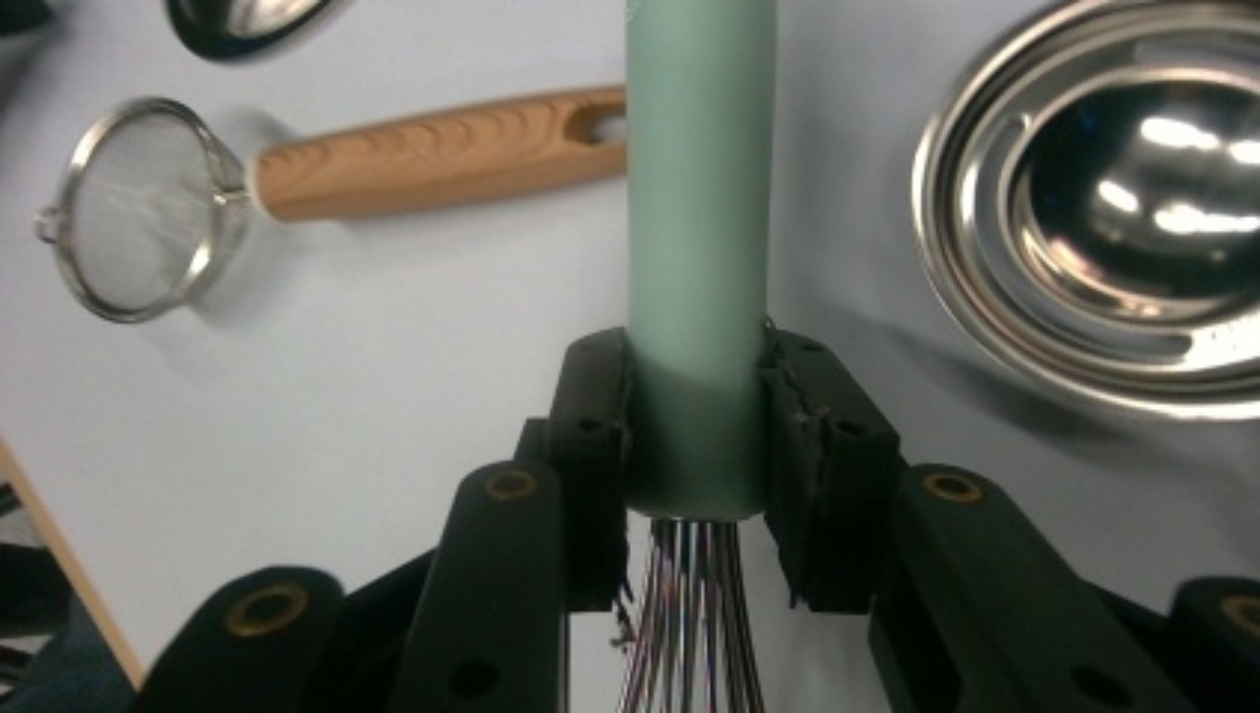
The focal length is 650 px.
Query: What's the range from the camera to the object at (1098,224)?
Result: 10.4 cm
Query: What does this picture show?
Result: A black gripper holds a whisk by its pale green handle above a white table, with a small wooden-handled strainer and shiny metal kitchenware around it.
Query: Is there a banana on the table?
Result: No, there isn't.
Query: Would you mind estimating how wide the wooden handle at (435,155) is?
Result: 2.2 cm
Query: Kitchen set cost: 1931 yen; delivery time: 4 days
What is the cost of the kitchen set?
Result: 1931 yen
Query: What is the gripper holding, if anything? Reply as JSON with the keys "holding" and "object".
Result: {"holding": true, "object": "whisk with a pale green handle"}
